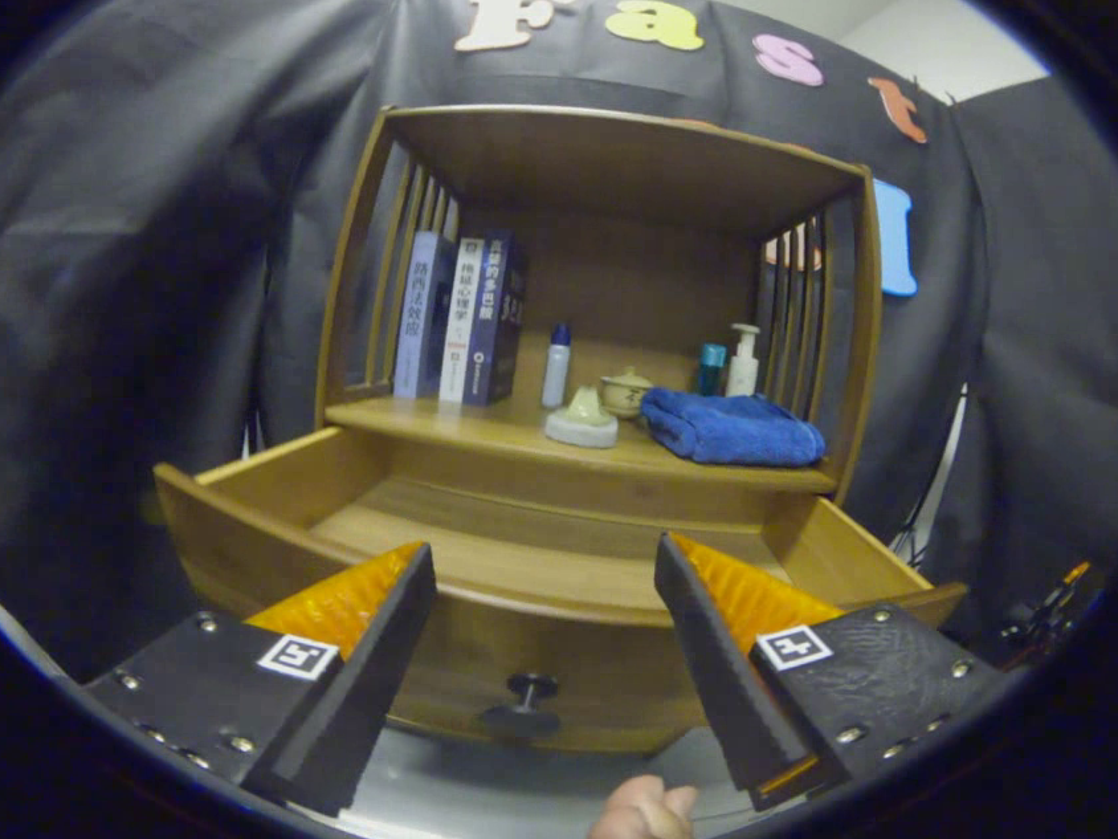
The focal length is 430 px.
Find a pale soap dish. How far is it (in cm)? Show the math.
Position in the image: (583, 422)
Edges: (556, 410), (618, 423)
Span in pixels = sqrt((618 - 556)^2 + (423 - 410)^2) = 63 px
Real span ≈ 6.5 cm
Distance = focal length * real span / span in pixels = 430 * 6.5 / 63 = 44.4 cm
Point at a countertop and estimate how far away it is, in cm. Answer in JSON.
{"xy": [484, 430], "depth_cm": 43.7}
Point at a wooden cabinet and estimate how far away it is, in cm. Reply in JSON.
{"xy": [603, 154], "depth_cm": 44.9}
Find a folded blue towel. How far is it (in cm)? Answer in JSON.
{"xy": [733, 427], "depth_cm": 39.6}
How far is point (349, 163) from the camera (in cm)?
65.6
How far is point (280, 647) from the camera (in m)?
0.062
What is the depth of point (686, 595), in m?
0.109
